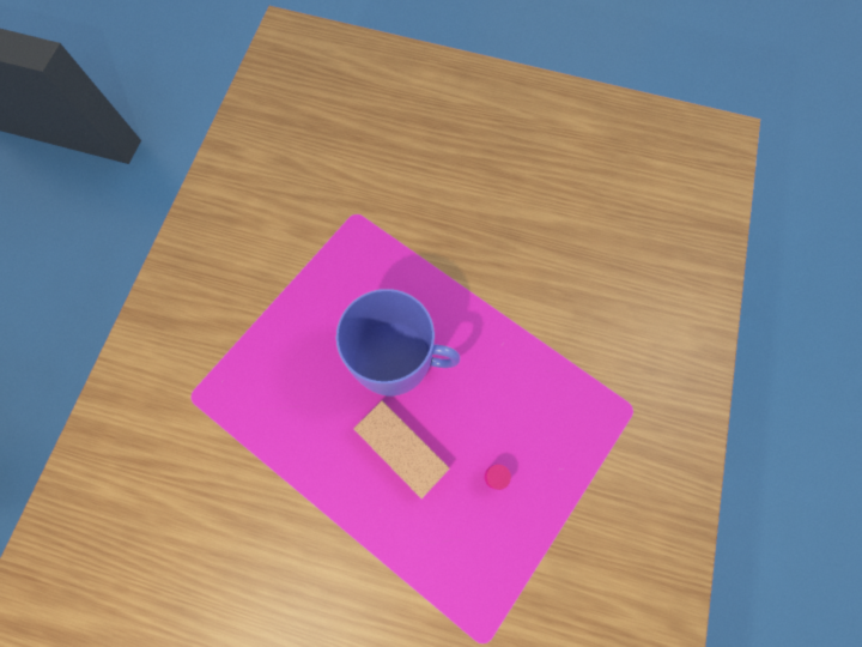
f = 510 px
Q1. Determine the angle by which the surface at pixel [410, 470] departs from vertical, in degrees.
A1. approximately 90 degrees

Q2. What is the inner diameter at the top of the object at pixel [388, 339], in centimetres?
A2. approximately 9.0 cm

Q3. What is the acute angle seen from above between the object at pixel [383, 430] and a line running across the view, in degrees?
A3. approximately 44 degrees

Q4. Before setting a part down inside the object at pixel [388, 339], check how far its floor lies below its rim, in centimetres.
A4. approximately 9.5 cm

